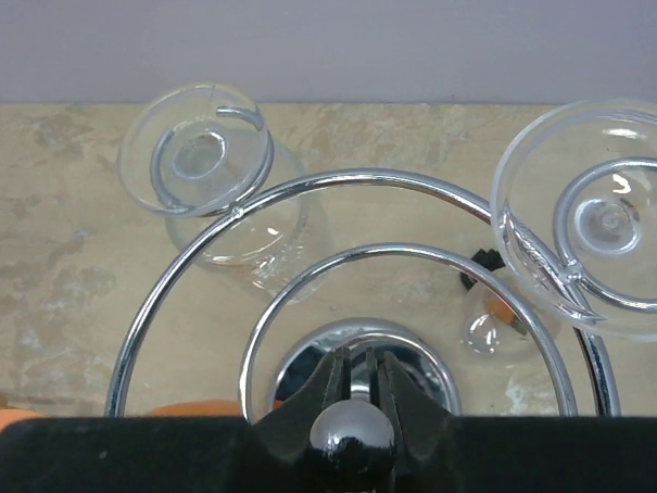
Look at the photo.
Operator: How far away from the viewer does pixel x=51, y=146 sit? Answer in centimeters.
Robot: 49.4 cm
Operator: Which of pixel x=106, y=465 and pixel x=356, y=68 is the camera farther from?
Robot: Pixel x=356, y=68
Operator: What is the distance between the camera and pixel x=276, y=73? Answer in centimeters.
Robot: 42.7 cm
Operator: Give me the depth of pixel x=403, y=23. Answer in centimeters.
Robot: 35.1 cm
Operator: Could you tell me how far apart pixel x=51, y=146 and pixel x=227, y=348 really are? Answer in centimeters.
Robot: 28.4 cm
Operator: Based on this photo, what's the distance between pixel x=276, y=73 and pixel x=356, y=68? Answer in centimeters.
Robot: 7.3 cm
